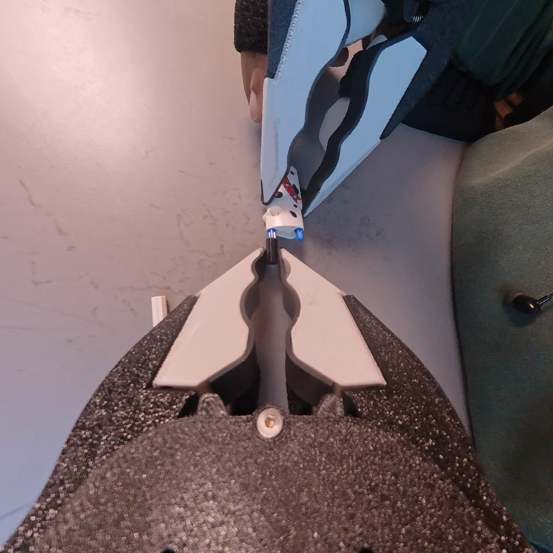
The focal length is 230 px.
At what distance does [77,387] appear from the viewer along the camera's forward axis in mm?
111

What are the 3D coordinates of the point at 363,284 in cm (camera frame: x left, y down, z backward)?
(-7.0, 0.7, -18.5)

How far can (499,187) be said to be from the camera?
8.09 inches

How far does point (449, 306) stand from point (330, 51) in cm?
22.1

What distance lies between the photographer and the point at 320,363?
2.74 inches

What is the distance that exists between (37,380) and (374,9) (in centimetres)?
24.1

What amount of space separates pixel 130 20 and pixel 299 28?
0.127 m

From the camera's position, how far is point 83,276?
0.390 ft

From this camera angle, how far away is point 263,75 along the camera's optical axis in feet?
0.415

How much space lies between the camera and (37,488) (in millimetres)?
100

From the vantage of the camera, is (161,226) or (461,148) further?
(461,148)

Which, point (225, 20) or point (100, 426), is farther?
point (225, 20)

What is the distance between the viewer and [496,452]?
177 millimetres

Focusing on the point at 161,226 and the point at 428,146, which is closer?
the point at 161,226

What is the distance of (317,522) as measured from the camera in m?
0.039

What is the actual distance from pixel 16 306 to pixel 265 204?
0.453ft

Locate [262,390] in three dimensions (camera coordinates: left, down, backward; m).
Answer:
(0.009, 0.070, -0.143)

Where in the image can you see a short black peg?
(271, 253)
